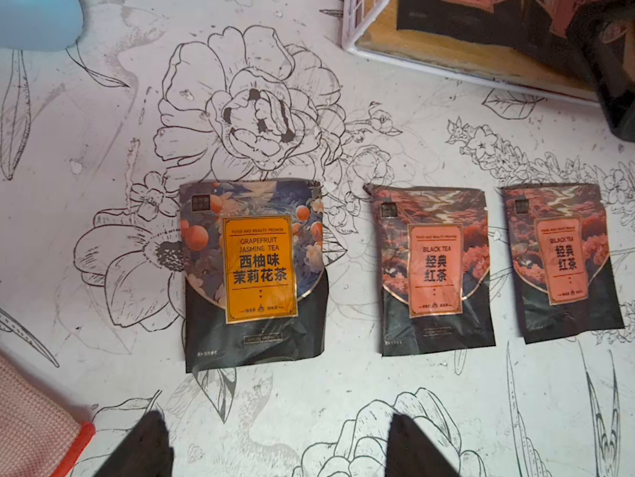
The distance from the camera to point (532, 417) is 25cm.
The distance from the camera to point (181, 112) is 20cm.
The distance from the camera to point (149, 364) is 19cm.
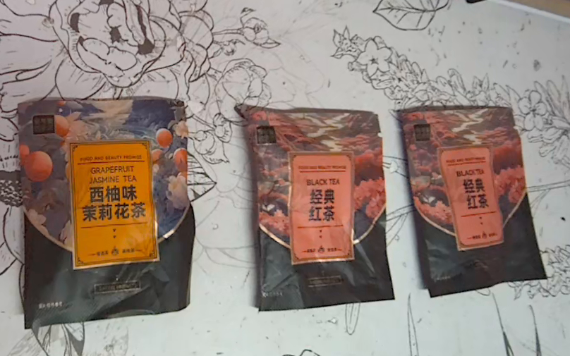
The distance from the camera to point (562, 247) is 34cm.
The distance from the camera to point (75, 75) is 19cm.
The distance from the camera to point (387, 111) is 28cm.
